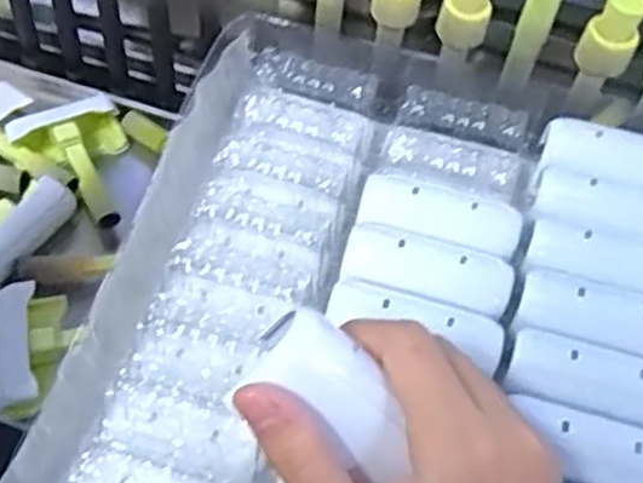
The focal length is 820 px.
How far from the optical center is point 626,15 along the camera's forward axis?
412 millimetres

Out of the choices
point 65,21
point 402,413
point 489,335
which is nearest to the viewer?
point 402,413

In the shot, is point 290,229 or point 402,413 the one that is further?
point 290,229

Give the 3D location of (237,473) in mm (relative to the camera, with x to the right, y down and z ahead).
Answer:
(-36, 98, 350)

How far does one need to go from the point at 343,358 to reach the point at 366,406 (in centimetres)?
1.7

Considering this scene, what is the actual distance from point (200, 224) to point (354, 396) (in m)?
0.135

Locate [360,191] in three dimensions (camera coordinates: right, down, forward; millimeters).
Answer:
(18, -24, 397)

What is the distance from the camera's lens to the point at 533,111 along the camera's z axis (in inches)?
18.28

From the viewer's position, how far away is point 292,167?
398 millimetres

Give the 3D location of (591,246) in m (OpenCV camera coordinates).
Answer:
(0.124, 0.002, 0.384)

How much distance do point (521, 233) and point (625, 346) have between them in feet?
0.224

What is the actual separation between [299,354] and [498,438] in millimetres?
67

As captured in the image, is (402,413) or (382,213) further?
(382,213)

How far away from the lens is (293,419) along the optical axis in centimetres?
25.7

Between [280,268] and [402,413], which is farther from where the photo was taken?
[280,268]

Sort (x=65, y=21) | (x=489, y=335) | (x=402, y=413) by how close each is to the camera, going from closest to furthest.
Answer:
(x=402, y=413)
(x=489, y=335)
(x=65, y=21)

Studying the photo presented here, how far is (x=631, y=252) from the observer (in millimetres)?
381

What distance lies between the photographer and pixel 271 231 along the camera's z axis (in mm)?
378

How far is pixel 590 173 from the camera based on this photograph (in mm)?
404

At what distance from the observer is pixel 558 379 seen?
346 millimetres

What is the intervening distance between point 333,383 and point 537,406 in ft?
0.364

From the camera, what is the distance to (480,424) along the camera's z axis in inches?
10.26
